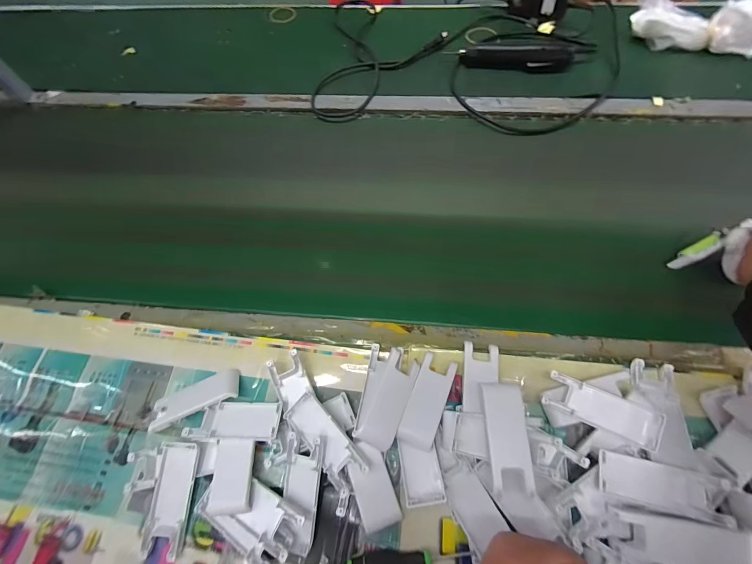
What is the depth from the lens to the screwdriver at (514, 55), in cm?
62.6
